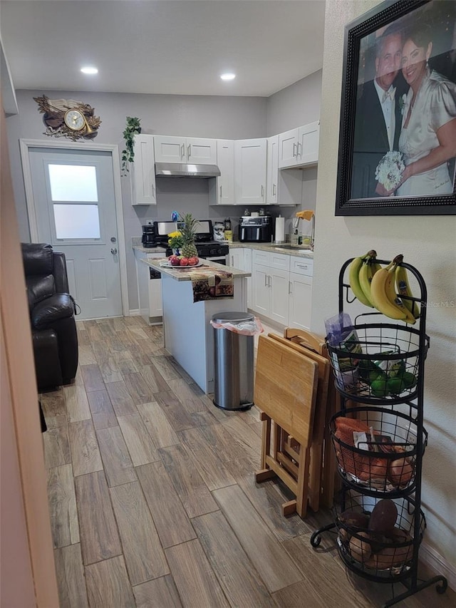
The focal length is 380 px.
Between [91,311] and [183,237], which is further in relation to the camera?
[91,311]

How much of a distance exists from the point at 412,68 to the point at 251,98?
174 inches

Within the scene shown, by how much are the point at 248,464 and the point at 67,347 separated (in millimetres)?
1770

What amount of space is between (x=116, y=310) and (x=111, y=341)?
1.11m

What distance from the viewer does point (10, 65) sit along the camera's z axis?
11.9 feet

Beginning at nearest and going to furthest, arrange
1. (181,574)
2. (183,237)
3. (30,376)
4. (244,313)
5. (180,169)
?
(30,376) < (181,574) < (244,313) < (183,237) < (180,169)

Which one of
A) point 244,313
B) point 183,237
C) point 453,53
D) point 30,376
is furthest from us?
point 183,237

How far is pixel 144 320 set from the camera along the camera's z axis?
16.3ft

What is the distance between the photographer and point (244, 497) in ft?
6.16

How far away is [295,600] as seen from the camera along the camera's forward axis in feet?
4.54

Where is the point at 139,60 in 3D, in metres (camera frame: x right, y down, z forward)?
(-0.84, -2.31, 3.64)

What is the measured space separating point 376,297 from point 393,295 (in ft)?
0.21

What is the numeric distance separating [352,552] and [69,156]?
4.85 m

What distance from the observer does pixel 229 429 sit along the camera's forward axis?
96.7 inches

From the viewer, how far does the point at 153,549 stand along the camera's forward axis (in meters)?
1.60

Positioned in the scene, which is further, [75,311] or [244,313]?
[75,311]

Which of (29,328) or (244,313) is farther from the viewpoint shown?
(244,313)

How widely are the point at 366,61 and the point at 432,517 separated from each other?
175 cm

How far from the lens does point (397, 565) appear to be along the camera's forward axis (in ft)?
4.55

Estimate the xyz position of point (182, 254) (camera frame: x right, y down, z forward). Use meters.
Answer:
(-0.38, -0.41, 3.19)

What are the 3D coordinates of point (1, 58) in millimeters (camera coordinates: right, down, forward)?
(-1694, -1840, 2877)

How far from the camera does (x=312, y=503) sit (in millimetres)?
1767

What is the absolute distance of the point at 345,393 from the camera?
133 centimetres
